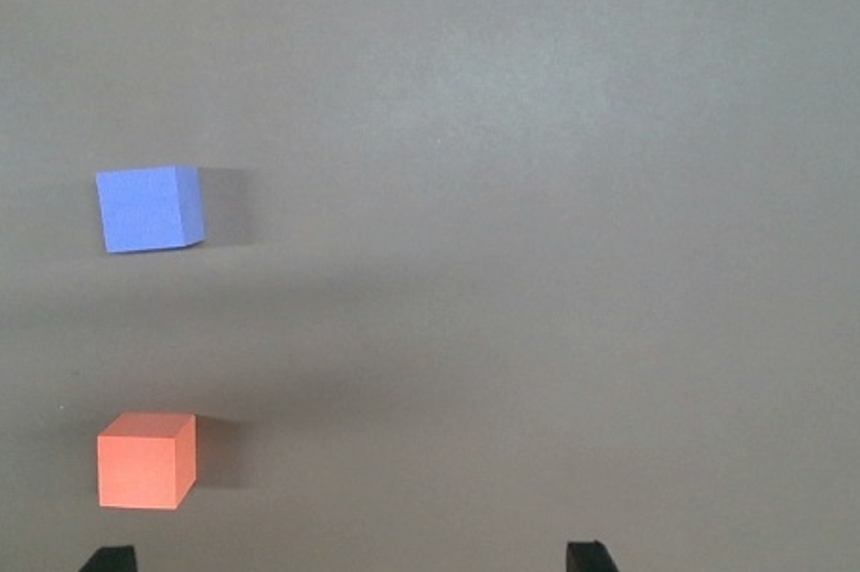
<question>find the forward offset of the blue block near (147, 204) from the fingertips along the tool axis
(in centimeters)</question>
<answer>38.4</answer>
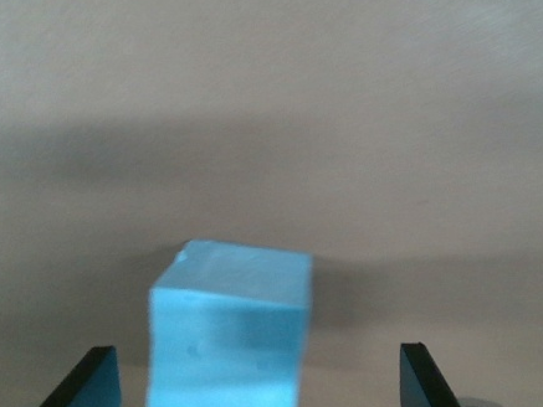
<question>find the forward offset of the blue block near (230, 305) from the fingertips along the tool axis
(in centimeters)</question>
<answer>2.1</answer>
